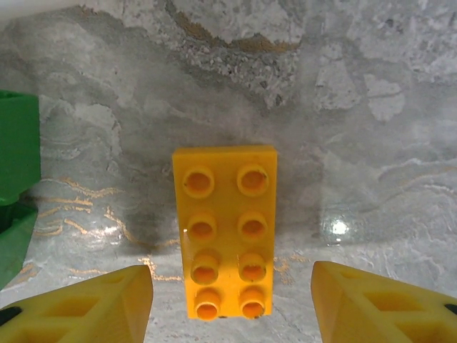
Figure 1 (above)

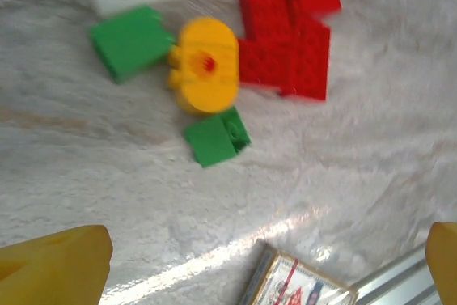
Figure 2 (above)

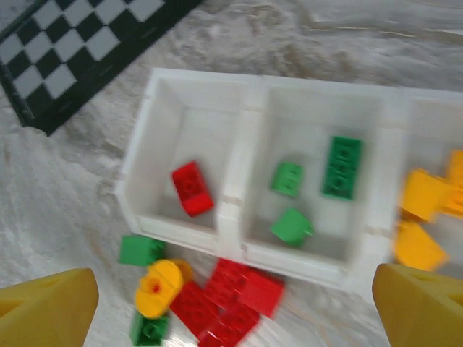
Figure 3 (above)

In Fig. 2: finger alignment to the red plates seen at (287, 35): Right: 1.6 centimeters, up: 2.7 centimeters.
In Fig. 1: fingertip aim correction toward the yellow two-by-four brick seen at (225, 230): Left: 0.2 centimeters, up: 1.6 centimeters.
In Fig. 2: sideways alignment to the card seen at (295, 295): Right: 2.2 centimeters.
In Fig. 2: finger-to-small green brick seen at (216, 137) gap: 12.7 centimeters.
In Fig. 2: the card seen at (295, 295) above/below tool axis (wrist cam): Down: 14.7 centimeters.
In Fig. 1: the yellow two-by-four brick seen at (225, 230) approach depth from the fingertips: 0.5 centimeters.
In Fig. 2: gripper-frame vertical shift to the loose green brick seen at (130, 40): Up: 3.5 centimeters.
